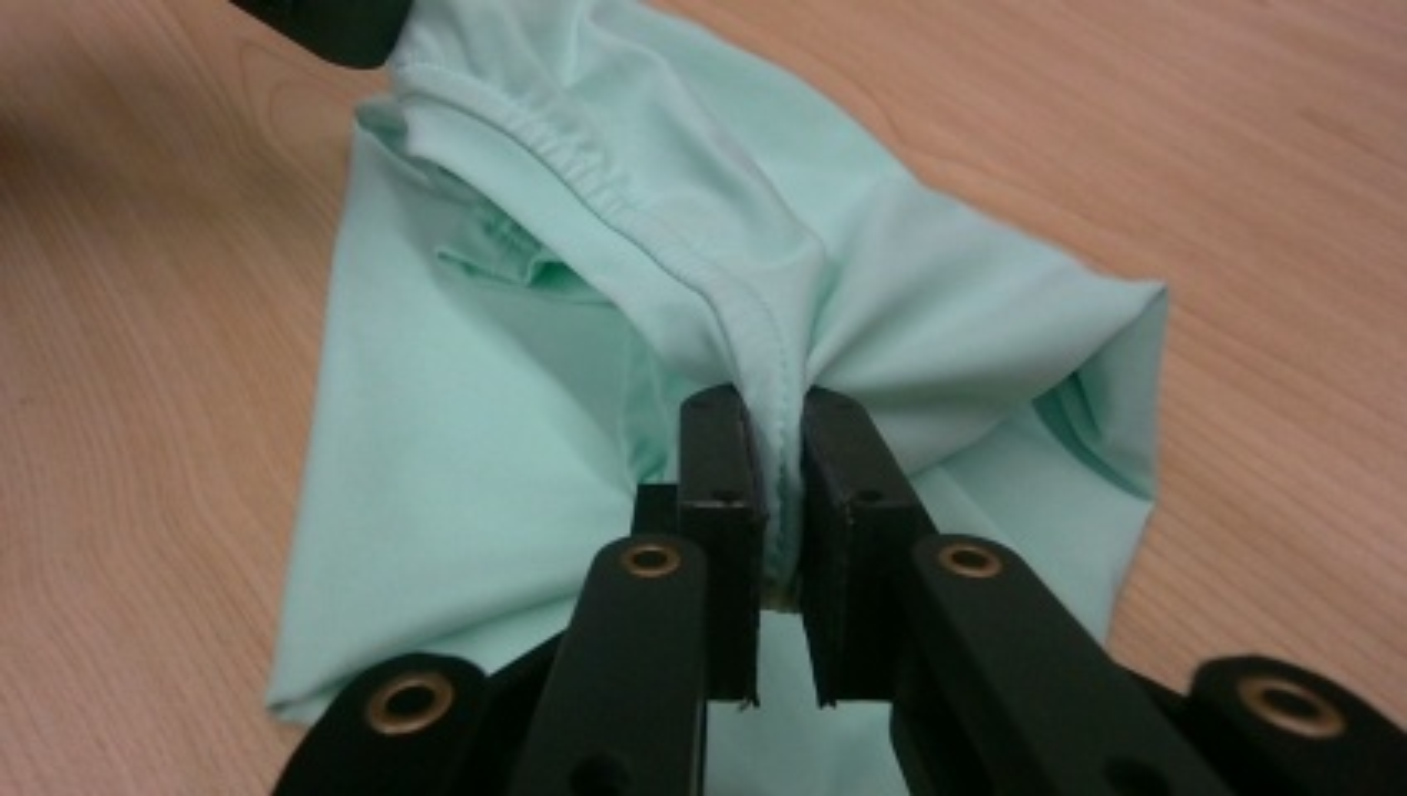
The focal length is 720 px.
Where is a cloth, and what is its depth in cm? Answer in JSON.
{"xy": [638, 233], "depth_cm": 12.8}
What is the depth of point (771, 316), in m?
0.110
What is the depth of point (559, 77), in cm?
16.7
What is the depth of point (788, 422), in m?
0.096
